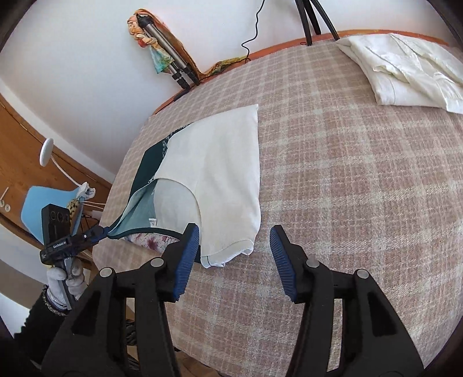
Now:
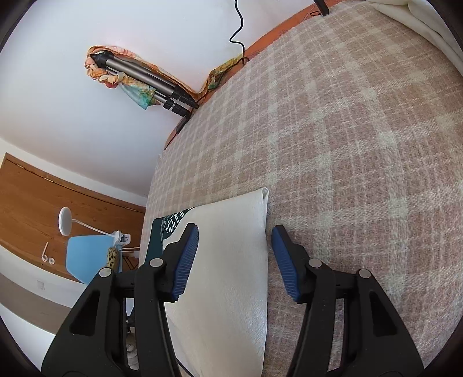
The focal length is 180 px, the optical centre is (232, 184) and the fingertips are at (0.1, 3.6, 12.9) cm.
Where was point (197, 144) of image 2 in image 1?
[193, 114]
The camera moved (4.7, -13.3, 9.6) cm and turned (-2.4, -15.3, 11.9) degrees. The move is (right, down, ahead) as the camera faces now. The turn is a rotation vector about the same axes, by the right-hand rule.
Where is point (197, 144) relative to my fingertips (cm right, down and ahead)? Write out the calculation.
Match in image 1: (193, 114)
Lens distortion: too large to triangulate
Depth ≈ 30.9 cm
Right of the camera ≈ -6.3 cm
Down from the camera ≈ -7.1 cm
From the fingertips = (right, down, depth) - fingertips = (-6.3, -7.1, 30.9) - (0.1, 3.6, 12.9) = (-6.4, -10.7, 18.0) cm
Between the fingers? no
